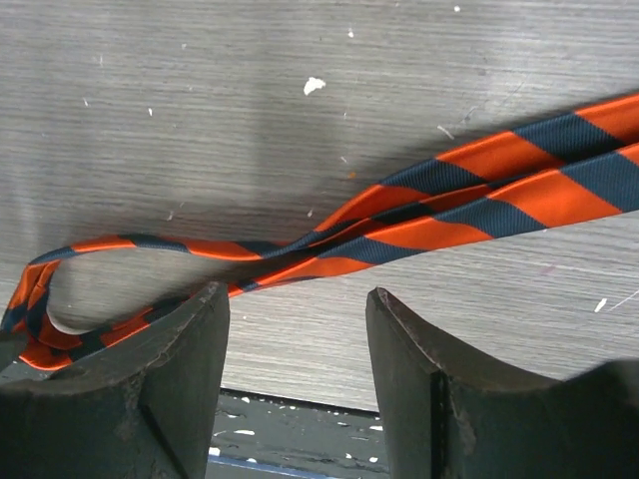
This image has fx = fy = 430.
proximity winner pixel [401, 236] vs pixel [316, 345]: pixel [401, 236]
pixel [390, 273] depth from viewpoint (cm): 23.4
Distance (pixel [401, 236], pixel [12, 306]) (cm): 21.4
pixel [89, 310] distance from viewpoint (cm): 26.7
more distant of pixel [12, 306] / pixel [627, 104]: pixel [12, 306]
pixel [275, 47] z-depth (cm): 19.6
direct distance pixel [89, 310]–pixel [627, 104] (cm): 30.5
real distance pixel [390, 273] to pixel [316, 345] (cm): 6.5
